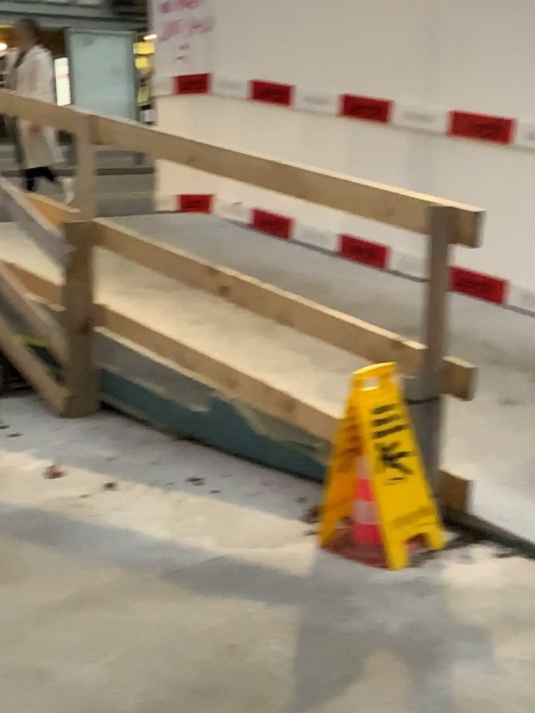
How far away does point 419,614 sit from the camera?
10.1ft

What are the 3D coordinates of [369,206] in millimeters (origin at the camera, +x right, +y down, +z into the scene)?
(366, -537, 3746)

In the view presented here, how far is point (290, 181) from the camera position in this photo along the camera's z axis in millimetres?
4098

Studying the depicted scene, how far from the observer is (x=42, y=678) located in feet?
9.11

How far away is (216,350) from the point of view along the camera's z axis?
483 centimetres

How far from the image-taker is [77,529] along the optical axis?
386 centimetres

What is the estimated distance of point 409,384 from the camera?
3.58m

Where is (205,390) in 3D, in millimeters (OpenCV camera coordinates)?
(-284, 155, 4899)

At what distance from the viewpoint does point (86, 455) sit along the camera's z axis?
188 inches

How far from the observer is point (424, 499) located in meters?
3.48

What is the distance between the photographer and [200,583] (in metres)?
3.33
